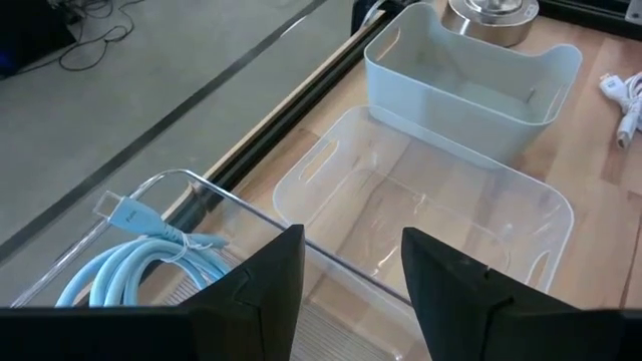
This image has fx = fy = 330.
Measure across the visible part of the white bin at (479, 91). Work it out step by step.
Actual span ≈ 19.9 cm
Edges: (380, 34), (556, 113)
Apparent span = sqrt((556 - 380)^2 + (113 - 34)^2) = 193 px
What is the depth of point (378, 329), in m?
0.273
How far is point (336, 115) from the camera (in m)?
0.409
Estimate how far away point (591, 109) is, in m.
0.390
